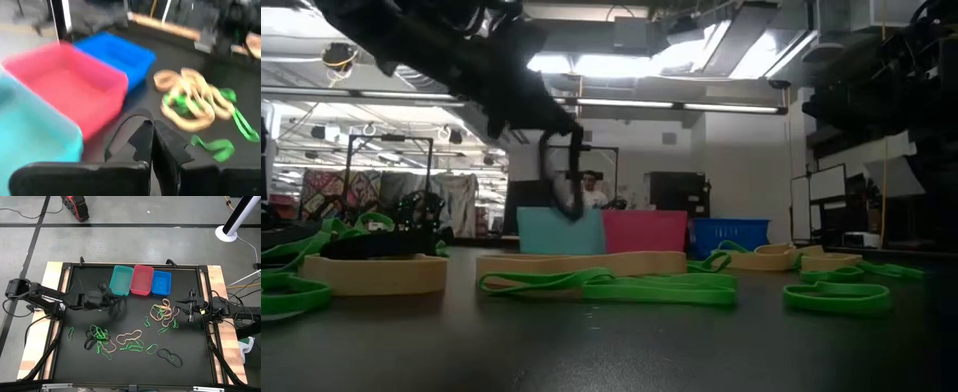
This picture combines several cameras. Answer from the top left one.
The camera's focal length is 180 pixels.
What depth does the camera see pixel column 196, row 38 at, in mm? 605 mm
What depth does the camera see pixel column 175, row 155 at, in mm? 64 mm
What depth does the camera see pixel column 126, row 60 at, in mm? 430 mm
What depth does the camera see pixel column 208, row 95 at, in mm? 377 mm
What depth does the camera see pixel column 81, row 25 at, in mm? 2725 mm
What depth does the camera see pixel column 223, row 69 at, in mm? 487 mm
